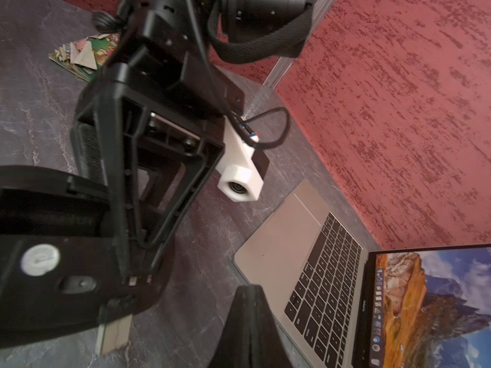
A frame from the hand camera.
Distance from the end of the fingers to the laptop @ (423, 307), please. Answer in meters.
roughly 0.363m

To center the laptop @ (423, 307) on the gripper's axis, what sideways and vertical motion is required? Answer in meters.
right: 0.263m / down: 0.210m

